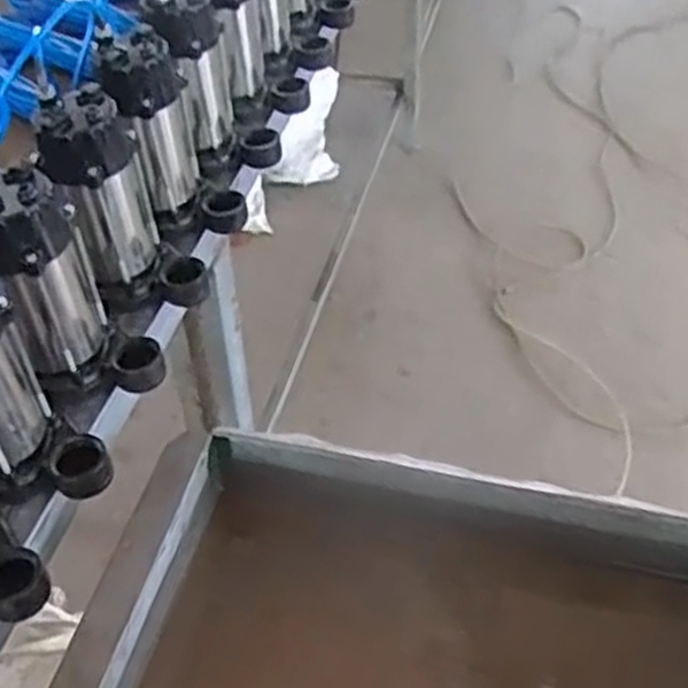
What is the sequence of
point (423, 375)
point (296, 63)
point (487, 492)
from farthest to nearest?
point (423, 375) → point (296, 63) → point (487, 492)

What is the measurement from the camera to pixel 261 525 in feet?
3.42

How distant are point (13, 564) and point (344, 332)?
1.39m

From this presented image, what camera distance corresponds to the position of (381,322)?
216.8 centimetres

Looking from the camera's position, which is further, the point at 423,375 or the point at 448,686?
the point at 423,375

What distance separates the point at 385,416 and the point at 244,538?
966mm

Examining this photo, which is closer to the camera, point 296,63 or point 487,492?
point 487,492

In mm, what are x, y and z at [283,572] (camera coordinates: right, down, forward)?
(-69, 258, 1020)

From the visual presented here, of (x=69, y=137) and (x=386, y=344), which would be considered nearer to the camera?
(x=69, y=137)

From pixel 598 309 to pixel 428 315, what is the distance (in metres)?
0.42

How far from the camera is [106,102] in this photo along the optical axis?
3.094 ft

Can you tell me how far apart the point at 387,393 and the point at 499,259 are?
602 mm

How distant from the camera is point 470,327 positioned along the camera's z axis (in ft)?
7.19

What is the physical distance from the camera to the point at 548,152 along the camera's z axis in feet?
9.10

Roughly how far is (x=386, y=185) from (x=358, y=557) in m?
1.71

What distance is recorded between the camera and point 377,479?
3.009 ft

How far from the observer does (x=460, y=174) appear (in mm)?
2695

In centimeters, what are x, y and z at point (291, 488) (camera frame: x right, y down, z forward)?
(-6.3, 17.1, 106.8)

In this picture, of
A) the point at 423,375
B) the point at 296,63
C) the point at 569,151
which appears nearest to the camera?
the point at 296,63

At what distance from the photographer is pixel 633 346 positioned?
2.14 m

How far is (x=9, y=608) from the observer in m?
0.75

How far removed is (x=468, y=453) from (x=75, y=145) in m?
1.20

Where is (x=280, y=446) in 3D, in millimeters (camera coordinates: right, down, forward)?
(-63, 103, 907)
